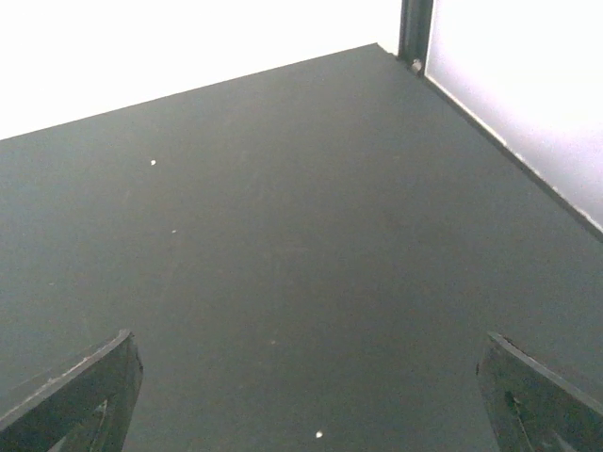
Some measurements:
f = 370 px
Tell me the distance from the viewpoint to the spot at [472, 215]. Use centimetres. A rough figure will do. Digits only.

28

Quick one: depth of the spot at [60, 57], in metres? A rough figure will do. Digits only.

0.43

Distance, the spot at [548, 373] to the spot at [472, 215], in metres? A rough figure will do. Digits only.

0.23

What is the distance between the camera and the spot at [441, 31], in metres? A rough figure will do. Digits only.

0.45

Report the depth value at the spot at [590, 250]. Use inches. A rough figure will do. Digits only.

10

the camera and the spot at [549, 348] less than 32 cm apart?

yes

